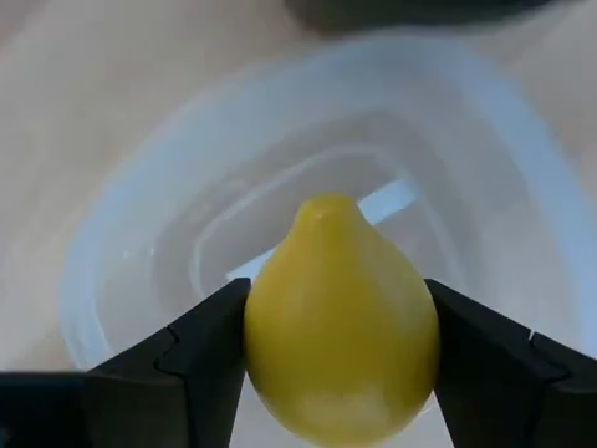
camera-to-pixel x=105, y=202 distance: 16.8 centimeters
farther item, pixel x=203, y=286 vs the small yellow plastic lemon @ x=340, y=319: pixel x=203, y=286
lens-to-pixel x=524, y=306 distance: 19.0 centimeters
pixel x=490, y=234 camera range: 18.3 centimeters
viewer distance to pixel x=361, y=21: 16.6 centimeters
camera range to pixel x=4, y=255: 16.8 centimeters
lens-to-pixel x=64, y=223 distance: 16.8 centimeters
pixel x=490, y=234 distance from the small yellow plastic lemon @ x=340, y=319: 13.1 centimeters
